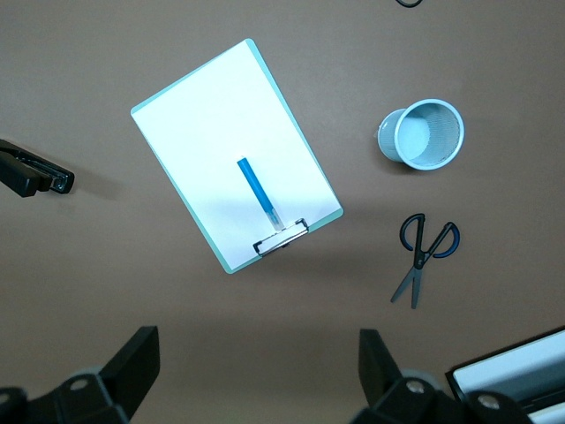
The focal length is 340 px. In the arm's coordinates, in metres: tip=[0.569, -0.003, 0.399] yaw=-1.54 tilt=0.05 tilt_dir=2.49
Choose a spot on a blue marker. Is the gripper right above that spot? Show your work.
Blue marker: at (244, 165)
Spot straight below the gripper: (282, 212)
Gap right in the picture ≈ -0.059 m
Gap up in the picture ≈ 0.077 m
Picture right, in the arm's axes = (cos(yaw), sin(yaw)) = (cos(-1.54), sin(-1.54)) = (0.031, -1.000)
Picture up, in the arm's axes = (-sin(yaw), cos(yaw)) = (1.000, 0.031)
Move = gap right × picture right + gap up × picture up = -0.059 × (0.031, -1.000) + 0.077 × (1.000, 0.031) = (0.075, 0.061) m
Target = tip + move = (0.569, -0.003) + (0.075, 0.061) = (0.644, 0.058) m
Distance to move = √(0.075² + 0.061²) = 0.097 m
Lined up (within 0.02 m)? 0.097 ≥ 0.02, so no
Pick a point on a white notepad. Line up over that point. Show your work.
White notepad: at (224, 114)
Spot straight below the gripper: (282, 212)
Gap right in the picture ≈ -0.088 m
Gap up in the picture ≈ 0.157 m
Picture right, in the arm's axes = (cos(yaw), sin(yaw)) = (cos(-1.54), sin(-1.54)) = (0.031, -1.000)
Picture up, in the arm's axes = (-sin(yaw), cos(yaw)) = (1.000, 0.031)
Move = gap right × picture right + gap up × picture up = -0.088 × (0.031, -1.000) + 0.157 × (1.000, 0.031) = (0.154, 0.093) m
Target = tip + move = (0.569, -0.003) + (0.154, 0.093) = (0.723, 0.090) m
Distance to move = √(0.154² + 0.093²) = 0.180 m
Lined up to begin with (within 0.02 m)? 0.180 ≥ 0.02, so no
